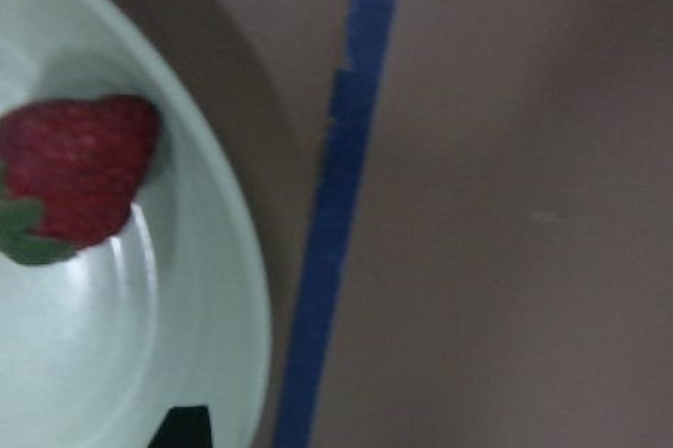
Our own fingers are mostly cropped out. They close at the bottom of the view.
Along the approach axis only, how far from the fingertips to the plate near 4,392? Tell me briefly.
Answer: The plate near 4,392: 36 millimetres.
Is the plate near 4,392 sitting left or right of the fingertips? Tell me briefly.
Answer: For the plate near 4,392, it's left.
